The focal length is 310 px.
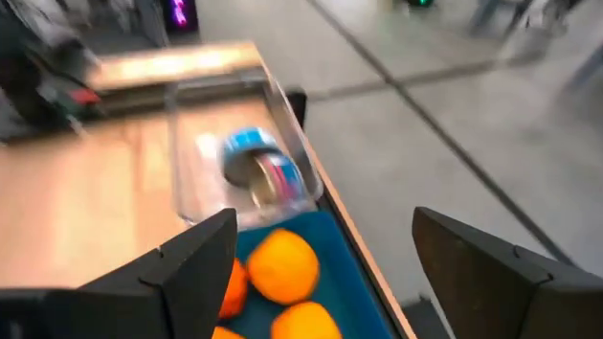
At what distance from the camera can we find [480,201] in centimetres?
151.9

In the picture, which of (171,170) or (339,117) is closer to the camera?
(171,170)

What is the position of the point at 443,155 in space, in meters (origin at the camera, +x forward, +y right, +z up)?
(1.701, 0.776, 0.076)

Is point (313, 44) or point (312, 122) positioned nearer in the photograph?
point (312, 122)

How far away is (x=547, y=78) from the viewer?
2350 mm

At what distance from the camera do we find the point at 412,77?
7.166ft

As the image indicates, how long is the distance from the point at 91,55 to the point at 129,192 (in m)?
0.347

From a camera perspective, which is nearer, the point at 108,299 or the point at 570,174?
the point at 108,299

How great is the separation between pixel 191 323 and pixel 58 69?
1.813 ft

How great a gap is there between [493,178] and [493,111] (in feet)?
2.046

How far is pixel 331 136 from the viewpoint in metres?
1.705

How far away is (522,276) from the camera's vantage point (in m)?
0.062

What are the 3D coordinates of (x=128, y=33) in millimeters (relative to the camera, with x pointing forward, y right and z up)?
(2142, -1206, 946)

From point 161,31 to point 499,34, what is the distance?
2791 mm

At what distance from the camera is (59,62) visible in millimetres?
457

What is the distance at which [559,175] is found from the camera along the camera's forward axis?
168.6 cm

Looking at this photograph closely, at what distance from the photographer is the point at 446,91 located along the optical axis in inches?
83.10

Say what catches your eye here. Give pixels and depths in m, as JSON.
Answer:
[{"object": "tipped can", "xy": [260, 169], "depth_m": 0.382}, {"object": "oranges", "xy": [279, 265], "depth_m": 0.315}]
